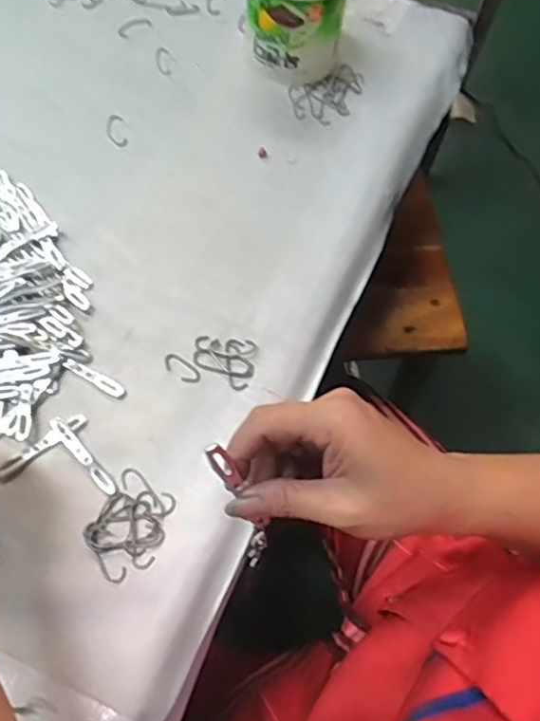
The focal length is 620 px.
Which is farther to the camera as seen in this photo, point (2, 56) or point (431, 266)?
point (431, 266)

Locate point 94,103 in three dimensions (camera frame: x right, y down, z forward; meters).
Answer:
(-0.171, -0.251, 0.609)

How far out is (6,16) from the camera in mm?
658

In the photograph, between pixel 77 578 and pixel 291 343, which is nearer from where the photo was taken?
pixel 77 578

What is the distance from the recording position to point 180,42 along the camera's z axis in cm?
65.1

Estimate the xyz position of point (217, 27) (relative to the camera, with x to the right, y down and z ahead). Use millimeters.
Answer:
(-56, -354, 664)

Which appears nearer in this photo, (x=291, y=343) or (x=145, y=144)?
(x=291, y=343)

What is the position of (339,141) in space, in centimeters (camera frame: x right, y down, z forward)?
(6.7, -21.2, 60.7)

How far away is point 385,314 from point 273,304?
9.20 inches

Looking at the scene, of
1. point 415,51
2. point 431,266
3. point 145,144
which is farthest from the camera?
point 431,266

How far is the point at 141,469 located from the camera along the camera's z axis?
17.51 inches

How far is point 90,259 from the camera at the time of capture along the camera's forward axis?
52.0 centimetres

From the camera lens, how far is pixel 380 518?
301 millimetres

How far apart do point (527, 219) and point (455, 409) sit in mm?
515

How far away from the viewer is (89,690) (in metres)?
0.380

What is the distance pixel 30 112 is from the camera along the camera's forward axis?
1.967 feet

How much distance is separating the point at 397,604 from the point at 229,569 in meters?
0.116

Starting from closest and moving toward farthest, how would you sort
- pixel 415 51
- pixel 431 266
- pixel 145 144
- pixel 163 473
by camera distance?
pixel 163 473
pixel 145 144
pixel 415 51
pixel 431 266

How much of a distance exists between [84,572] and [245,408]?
158 millimetres

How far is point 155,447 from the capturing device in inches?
17.82

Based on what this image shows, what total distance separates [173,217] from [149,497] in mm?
253

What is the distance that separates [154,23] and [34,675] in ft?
2.037

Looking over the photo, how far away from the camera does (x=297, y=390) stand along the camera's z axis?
48.3cm
